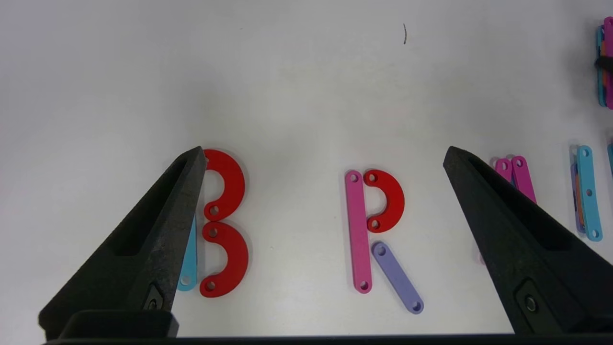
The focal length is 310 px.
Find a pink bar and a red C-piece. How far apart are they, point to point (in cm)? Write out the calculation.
Pink bar: at (354, 186), depth: about 33.7 cm
Red C-piece: at (381, 222), depth: about 33.8 cm
Gap in the image plane: about 5.0 cm
Depth gap = 33.8 - 33.7 = 0.1 cm
Straight-line distance = sqrt(gap in the image plane^2 + depth gap^2) = sqrt(5.0^2 + 0.1^2) = 5.0 cm
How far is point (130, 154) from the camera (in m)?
0.308
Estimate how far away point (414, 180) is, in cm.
35.6
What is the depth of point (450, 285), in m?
0.348
